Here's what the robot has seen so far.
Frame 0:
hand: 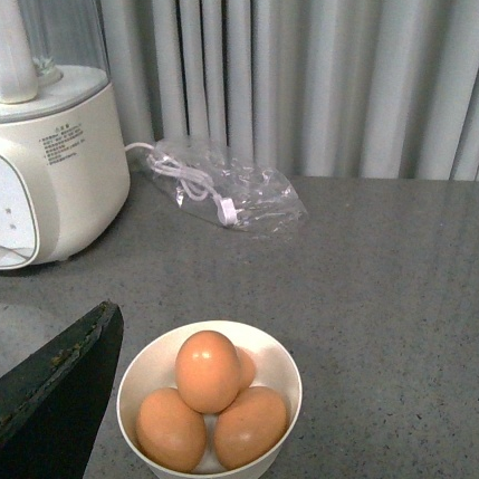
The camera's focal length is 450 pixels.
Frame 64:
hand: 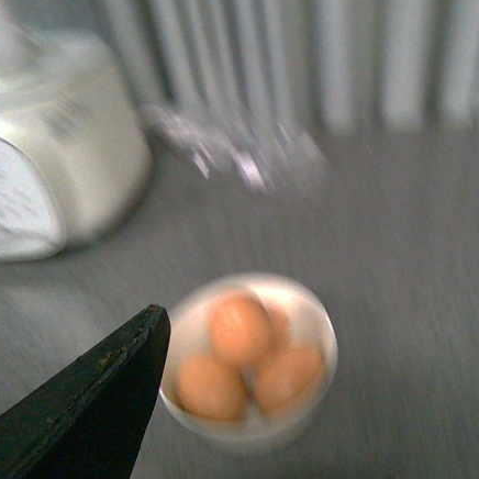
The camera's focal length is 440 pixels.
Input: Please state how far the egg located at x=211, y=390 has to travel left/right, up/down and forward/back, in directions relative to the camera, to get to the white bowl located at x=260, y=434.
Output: right: 32mm, down: 19mm, back: 18mm
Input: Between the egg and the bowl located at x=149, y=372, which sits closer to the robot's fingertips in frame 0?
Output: the egg
